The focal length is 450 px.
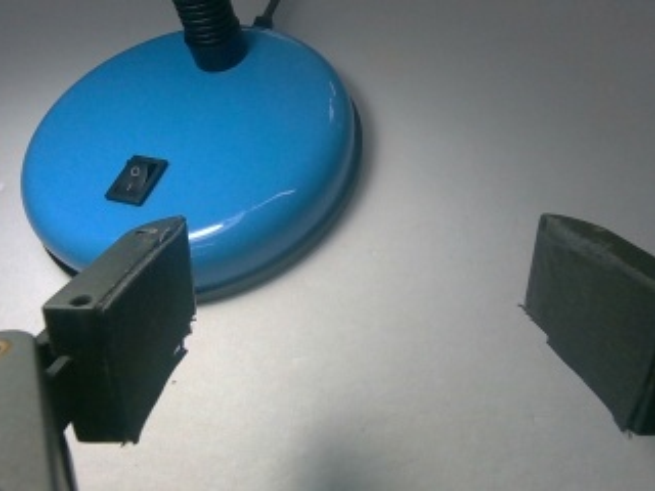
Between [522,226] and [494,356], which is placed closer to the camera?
[494,356]

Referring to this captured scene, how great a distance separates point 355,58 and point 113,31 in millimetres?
149

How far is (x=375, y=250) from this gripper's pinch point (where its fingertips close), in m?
0.051

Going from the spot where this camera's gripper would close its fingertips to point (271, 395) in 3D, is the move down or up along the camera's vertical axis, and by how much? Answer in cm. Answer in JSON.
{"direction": "down", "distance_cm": 4.0}

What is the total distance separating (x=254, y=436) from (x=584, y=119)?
0.590 ft

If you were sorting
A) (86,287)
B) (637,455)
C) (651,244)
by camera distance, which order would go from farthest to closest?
(651,244)
(637,455)
(86,287)

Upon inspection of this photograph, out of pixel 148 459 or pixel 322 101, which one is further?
pixel 322 101

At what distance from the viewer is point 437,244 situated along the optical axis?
16.1 cm

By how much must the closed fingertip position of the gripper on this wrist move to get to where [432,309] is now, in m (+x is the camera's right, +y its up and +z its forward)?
(0.026, -0.015, 0.036)

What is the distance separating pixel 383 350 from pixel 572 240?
7.5cm

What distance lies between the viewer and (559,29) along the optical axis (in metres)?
0.221

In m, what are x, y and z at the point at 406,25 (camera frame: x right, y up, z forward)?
(0.042, 0.117, 0.236)

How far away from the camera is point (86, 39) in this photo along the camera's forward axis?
0.260 metres

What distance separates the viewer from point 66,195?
162mm

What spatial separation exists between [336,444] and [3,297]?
13.7cm

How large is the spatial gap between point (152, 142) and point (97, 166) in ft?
0.073

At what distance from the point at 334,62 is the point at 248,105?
70 millimetres

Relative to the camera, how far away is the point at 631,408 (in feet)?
0.229

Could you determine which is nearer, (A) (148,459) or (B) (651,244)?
(A) (148,459)

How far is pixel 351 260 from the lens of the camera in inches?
6.35

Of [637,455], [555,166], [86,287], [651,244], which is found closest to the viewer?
[86,287]

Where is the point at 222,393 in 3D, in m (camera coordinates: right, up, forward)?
(-0.033, -0.047, 0.140)

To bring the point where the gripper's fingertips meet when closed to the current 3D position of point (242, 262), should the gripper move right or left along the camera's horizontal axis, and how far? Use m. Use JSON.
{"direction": "left", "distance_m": 0.038}

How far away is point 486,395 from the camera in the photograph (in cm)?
13.2

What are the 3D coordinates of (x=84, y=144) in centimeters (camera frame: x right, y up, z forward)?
(-9.6, 4.0, 17.5)

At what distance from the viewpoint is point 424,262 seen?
158 mm

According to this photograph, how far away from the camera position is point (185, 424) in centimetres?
13.6
